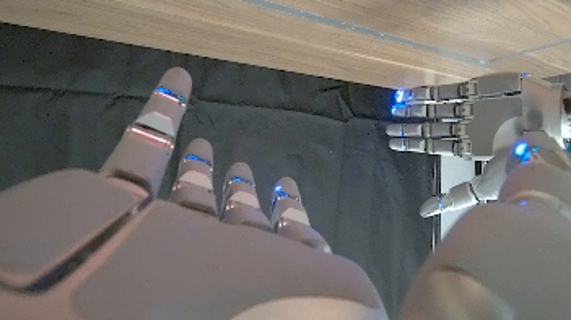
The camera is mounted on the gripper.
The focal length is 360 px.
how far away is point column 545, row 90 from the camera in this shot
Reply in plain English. The depth of point column 545, row 90 is 329 mm.
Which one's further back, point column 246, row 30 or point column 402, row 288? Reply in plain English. Seen from the camera, of point column 246, row 30 and point column 402, row 288 the further one is point column 402, row 288.
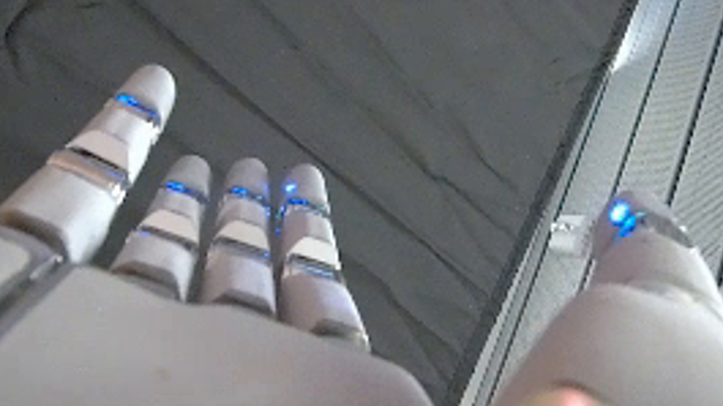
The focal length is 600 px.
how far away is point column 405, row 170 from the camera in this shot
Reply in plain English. The depth of point column 405, row 170 is 888 mm.
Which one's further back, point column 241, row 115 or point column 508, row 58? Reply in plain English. Seen from the camera, of point column 241, row 115 and point column 508, row 58 the further one is point column 508, row 58.
